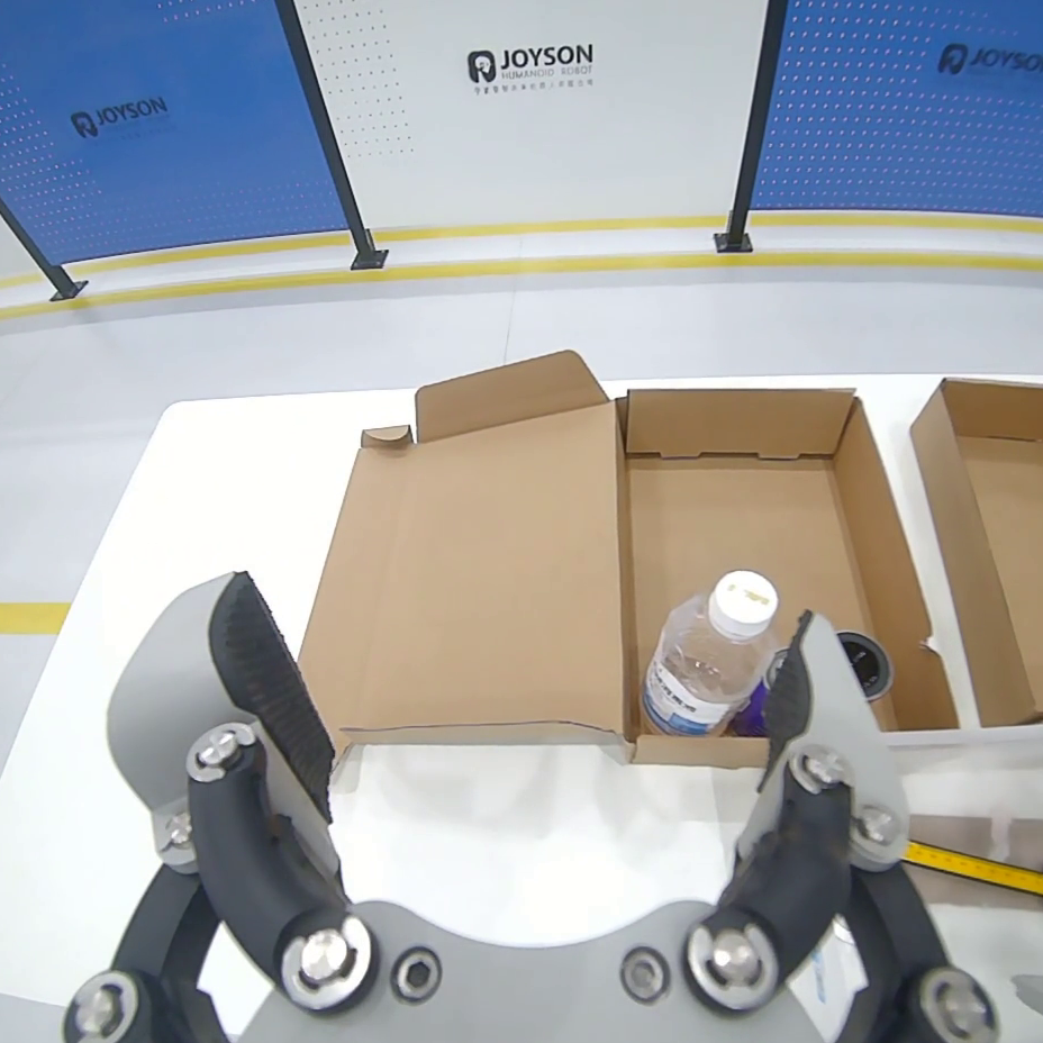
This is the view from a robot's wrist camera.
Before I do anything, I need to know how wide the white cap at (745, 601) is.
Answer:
Maybe 3.1 cm.
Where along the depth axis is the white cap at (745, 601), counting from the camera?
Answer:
26.1 cm from the camera.
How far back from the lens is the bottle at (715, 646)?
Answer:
That's 28.4 cm.
